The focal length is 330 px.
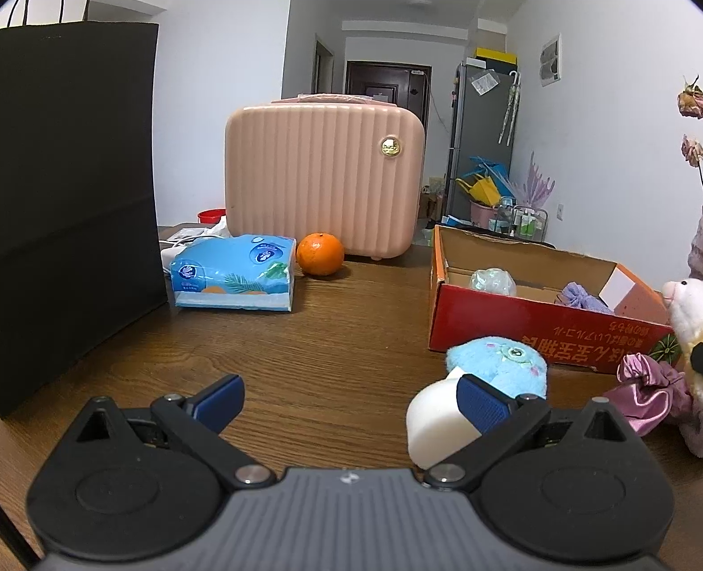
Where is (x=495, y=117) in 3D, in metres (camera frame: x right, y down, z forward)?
(1.283, -1.513, 2.523)

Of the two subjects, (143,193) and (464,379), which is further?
(143,193)

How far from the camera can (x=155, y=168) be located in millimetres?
2736

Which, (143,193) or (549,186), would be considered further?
(549,186)

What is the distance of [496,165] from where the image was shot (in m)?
2.407

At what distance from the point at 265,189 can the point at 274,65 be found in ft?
8.048

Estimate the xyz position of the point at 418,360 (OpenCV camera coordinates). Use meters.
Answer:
(0.062, 0.069, 0.297)

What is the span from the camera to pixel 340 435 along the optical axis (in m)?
0.213

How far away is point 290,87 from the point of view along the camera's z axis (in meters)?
2.495

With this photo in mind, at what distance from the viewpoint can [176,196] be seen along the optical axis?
283.5cm

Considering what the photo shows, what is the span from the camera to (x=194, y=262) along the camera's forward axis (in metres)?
0.330

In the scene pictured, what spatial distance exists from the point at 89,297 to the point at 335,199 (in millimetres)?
349

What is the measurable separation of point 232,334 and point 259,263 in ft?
0.269

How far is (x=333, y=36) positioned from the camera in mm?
3317

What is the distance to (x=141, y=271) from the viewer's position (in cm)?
31.2

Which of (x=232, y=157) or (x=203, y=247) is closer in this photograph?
(x=203, y=247)

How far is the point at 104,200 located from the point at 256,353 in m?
0.212
